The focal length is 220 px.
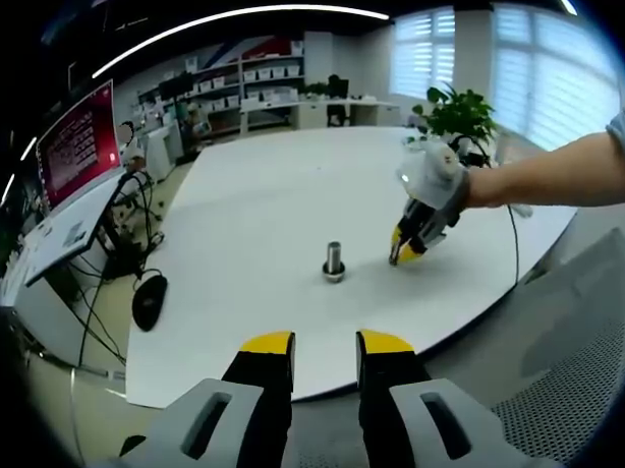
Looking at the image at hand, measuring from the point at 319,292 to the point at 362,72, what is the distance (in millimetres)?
5561

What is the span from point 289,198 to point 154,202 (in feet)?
9.058

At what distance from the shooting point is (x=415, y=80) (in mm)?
2720

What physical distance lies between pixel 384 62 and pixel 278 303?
15.958ft

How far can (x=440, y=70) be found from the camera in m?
2.139

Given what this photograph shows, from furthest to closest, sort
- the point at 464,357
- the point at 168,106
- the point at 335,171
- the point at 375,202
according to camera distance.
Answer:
the point at 168,106
the point at 335,171
the point at 375,202
the point at 464,357

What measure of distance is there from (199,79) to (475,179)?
19.574ft

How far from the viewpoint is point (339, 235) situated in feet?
1.395

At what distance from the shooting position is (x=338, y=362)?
237 millimetres

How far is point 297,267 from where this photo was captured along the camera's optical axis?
1.202 ft

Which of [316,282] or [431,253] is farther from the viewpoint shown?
[431,253]

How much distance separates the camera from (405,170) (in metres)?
0.237

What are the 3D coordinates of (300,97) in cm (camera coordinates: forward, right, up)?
(318.6, -22.3, 236.1)

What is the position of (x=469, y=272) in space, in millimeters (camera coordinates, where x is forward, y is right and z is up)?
(326, 298, -72)

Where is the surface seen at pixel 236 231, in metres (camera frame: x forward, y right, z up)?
(0.451, -0.165, 0.006)

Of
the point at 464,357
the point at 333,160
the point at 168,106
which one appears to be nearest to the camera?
the point at 464,357

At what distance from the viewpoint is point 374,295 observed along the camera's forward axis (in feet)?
1.028

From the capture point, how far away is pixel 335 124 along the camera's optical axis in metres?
3.630

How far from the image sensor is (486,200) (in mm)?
215

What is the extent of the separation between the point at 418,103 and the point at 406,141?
3009 millimetres

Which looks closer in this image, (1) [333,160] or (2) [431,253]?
(2) [431,253]

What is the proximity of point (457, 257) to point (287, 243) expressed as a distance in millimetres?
341

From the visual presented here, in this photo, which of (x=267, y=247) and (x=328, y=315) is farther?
(x=267, y=247)
